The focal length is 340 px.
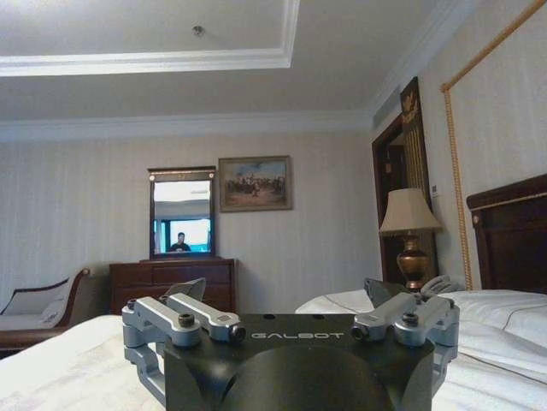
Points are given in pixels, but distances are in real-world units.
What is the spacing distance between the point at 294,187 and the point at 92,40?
89.21 inches

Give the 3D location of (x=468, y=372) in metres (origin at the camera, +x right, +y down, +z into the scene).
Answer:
(0.322, 0.264, 0.534)

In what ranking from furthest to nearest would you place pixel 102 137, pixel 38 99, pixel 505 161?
pixel 102 137
pixel 38 99
pixel 505 161

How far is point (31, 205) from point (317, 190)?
3127mm

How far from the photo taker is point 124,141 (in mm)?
3730

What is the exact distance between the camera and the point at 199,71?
9.463ft

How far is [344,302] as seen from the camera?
57.65 inches

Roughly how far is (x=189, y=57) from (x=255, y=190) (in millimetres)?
1482

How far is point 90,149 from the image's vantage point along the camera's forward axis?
3.707 metres

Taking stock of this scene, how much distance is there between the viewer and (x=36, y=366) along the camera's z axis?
912mm

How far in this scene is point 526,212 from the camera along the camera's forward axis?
1.545 meters

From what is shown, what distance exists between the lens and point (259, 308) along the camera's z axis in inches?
137.25

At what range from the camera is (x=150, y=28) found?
2.471m

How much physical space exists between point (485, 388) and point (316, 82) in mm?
3041

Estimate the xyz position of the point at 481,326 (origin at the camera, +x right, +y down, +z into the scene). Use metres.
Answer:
(0.496, 0.277, 0.774)

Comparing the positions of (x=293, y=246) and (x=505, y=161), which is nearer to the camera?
(x=505, y=161)

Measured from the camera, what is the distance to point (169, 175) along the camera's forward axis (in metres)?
3.637

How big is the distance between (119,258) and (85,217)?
1.919ft

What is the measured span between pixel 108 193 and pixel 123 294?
1203 mm

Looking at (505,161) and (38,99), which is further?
(38,99)

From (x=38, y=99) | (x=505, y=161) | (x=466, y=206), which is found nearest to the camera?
(x=505, y=161)

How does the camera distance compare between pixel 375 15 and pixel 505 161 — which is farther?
pixel 375 15

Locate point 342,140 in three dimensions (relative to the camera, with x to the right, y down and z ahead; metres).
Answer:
(0.828, -0.761, 3.796)
